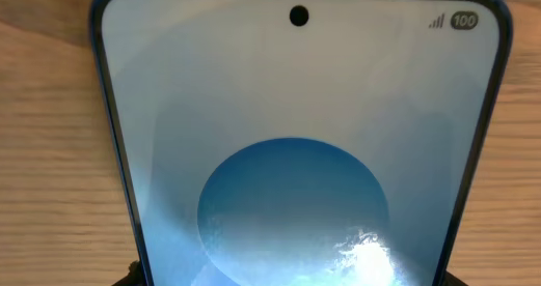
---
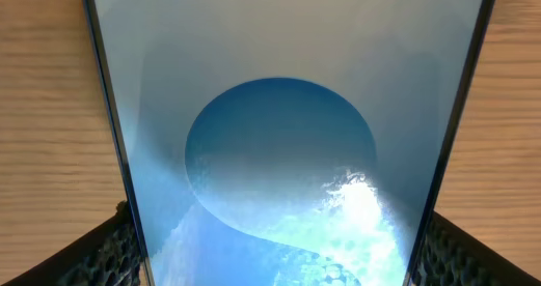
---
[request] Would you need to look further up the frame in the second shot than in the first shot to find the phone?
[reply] yes
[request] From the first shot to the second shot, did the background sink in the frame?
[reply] no
